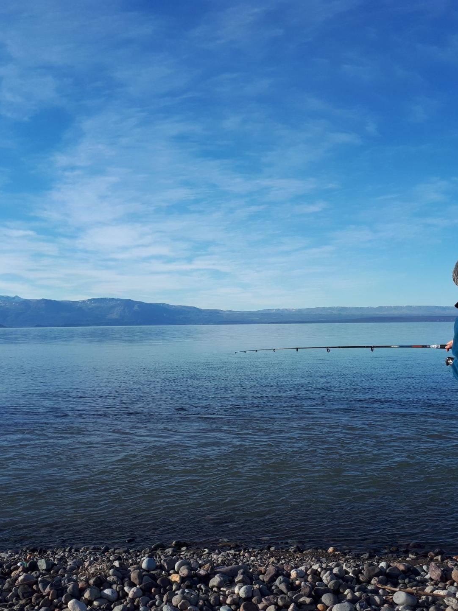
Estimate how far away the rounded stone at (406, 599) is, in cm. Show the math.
Edges: (392, 597), (417, 599)
Physical span ≈ 25.1 cm
Span in the image = √((417 - 392)² + (599 - 597)²) = 25 px
Focal length ≈ 510 px
Depth = focal length × physical span / span in the image = 510 × 25.1 / 25 = 512.0 cm
